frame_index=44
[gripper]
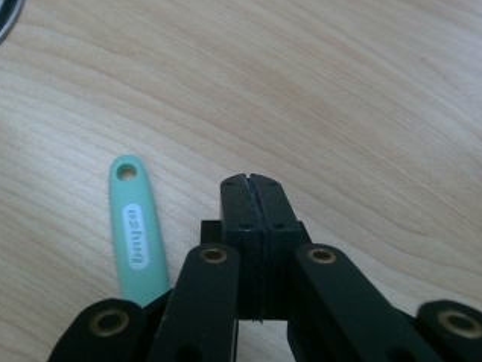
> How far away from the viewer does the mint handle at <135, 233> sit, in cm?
11.8 centimeters
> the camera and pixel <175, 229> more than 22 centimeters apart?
No
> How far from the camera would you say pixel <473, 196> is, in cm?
15.7 centimeters
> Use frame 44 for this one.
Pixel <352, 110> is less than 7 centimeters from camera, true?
No
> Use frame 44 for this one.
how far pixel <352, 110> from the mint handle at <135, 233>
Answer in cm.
11.6 centimeters
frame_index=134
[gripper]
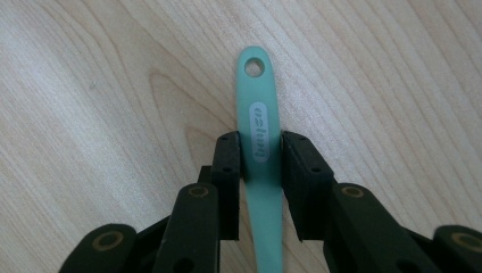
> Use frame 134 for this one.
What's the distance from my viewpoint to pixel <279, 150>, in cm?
9.2 centimeters
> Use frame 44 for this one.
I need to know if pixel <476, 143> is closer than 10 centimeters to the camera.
No
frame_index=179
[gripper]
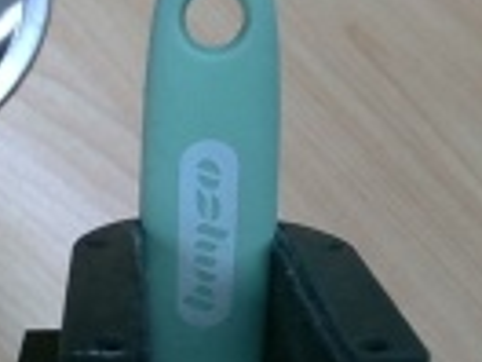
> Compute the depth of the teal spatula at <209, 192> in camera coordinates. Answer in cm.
9.6 centimeters
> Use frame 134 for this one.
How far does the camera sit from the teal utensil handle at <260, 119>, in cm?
8.9 centimeters
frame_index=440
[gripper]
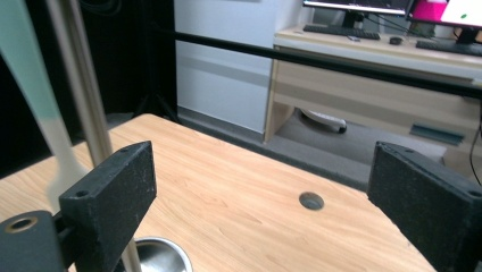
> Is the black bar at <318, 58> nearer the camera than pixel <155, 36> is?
Yes
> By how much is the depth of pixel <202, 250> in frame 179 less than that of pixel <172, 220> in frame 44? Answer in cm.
3.2 centimeters
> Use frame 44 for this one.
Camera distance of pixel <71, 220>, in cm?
12.3 centimeters
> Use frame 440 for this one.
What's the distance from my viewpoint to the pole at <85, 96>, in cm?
18.5 centimeters
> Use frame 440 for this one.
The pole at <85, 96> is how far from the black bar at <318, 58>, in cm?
100.0 centimeters
